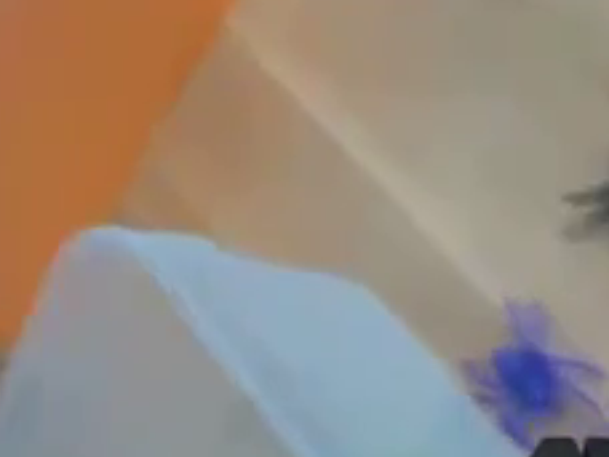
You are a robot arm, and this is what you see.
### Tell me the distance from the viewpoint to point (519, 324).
7.3 inches

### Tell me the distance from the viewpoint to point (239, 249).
9.7 inches

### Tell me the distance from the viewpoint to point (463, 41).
7.9 inches

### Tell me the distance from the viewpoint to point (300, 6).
9.3 inches

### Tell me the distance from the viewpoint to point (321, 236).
9.0 inches

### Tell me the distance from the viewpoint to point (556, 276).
7.1 inches

